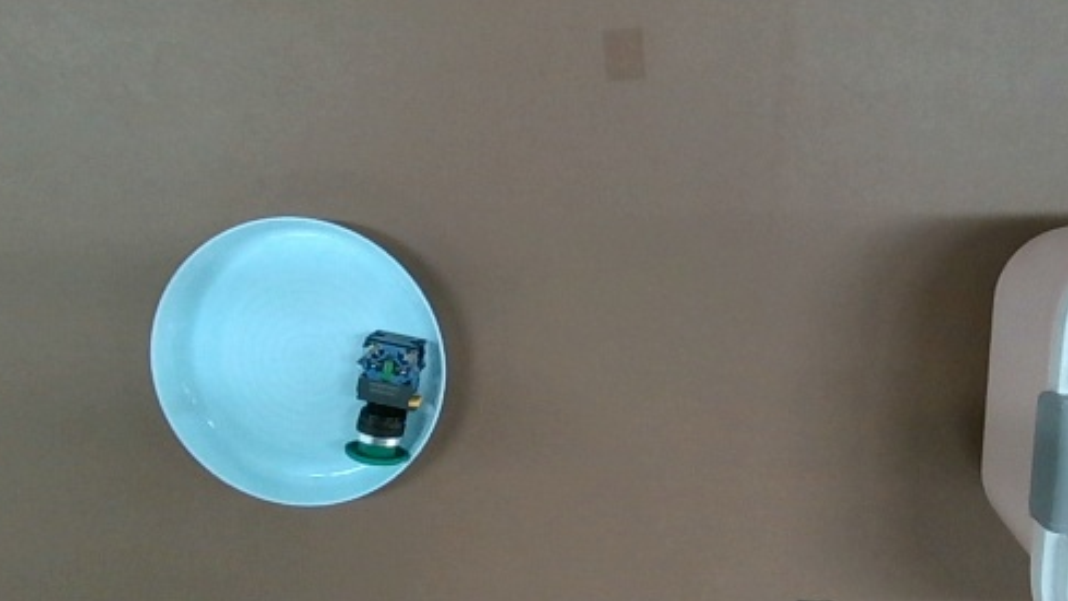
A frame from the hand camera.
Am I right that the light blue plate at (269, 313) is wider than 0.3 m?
No.
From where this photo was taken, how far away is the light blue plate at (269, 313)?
Maybe 537 mm.
